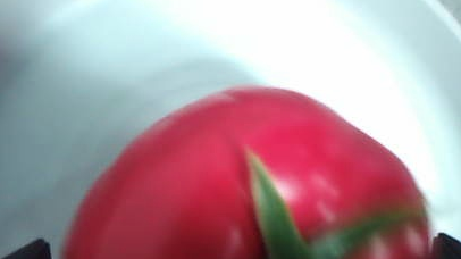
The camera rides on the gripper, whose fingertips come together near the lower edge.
The side-to-side move that centers the gripper on the white plate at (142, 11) is 3cm to the left.
In the gripper's camera frame, the direction toward the tomato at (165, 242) is up.
The TCP, moving up or down in the tool frame to center on the white plate, needs to go 5cm up.
The gripper's remaining advance to be level with the white plate is 6cm.
The tomato appears at a camera distance of 9cm.
